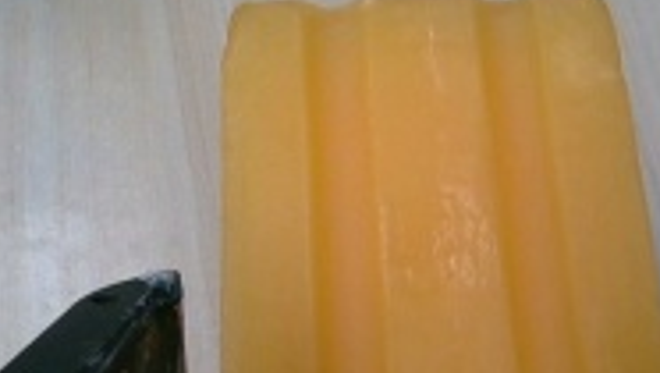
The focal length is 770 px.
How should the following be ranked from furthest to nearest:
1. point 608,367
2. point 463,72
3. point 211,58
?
point 211,58, point 463,72, point 608,367

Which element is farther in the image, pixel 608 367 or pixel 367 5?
pixel 367 5

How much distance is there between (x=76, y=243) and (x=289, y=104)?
11.2cm

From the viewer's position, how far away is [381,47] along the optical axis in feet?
0.454

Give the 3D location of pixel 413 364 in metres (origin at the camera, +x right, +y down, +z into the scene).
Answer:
(0.013, 0.028, 0.117)

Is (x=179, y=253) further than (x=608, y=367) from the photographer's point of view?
Yes

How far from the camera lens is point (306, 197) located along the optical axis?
12.9 cm

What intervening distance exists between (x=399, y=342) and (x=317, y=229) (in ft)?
0.076

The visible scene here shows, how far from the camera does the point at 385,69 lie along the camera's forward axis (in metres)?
0.137

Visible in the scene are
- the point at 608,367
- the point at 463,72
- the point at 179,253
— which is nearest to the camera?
the point at 608,367

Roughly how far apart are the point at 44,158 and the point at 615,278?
17.4cm

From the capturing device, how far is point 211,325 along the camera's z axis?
0.210 m

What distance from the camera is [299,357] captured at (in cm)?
11.9

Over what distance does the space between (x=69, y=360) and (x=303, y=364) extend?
50 mm

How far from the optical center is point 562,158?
0.418ft

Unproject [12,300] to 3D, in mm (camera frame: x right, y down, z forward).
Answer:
(-87, 32, 217)

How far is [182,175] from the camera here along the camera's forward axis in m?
0.229

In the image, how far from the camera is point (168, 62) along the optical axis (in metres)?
0.244

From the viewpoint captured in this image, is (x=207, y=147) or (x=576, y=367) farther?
(x=207, y=147)

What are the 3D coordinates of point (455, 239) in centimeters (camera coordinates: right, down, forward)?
(2.1, 0.9, 12.4)

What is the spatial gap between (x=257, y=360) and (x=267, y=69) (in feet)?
0.167

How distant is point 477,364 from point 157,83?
0.514 feet

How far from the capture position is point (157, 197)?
0.226 meters
